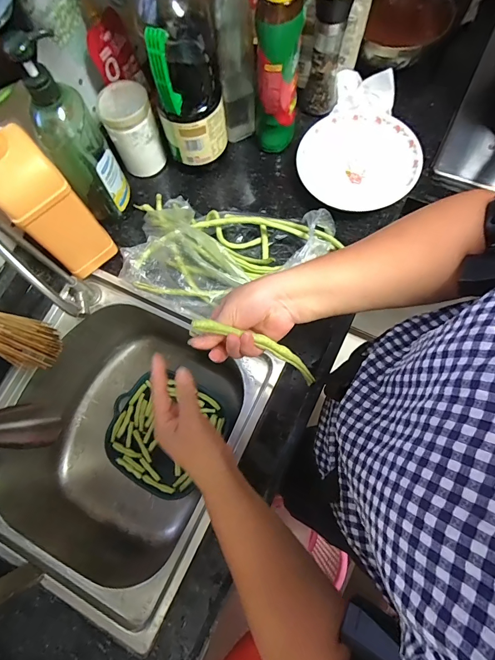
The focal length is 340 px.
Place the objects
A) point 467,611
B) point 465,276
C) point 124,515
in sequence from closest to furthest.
1. point 467,611
2. point 465,276
3. point 124,515

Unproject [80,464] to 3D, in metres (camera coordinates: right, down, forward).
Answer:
(-0.352, 0.285, 0.675)

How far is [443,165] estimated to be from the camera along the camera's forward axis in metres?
0.612

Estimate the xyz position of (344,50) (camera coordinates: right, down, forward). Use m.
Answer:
(0.166, -0.486, 0.640)

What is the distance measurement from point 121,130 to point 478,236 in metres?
0.534

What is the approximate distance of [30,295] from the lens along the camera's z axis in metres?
0.580

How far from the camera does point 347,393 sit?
328 millimetres

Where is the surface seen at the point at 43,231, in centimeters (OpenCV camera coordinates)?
(-28.7, -13.5, 46.7)

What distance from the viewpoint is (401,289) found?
1.113ft

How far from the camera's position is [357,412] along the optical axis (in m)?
0.305

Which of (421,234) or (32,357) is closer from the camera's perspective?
(421,234)

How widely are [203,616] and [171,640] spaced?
0.050 meters

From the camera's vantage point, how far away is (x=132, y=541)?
0.611m

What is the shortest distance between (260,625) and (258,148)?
2.340ft

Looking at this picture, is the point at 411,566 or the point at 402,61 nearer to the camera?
the point at 411,566

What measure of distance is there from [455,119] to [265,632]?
31.90 inches

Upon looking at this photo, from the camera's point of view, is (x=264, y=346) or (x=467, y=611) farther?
(x=264, y=346)

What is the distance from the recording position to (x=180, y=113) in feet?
1.762

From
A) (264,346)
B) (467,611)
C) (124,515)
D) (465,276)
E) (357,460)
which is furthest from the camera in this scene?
(124,515)

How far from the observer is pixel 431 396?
230 millimetres

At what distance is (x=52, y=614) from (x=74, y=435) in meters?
0.324

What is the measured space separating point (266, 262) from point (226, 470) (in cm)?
34.7

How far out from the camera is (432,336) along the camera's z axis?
0.274 metres
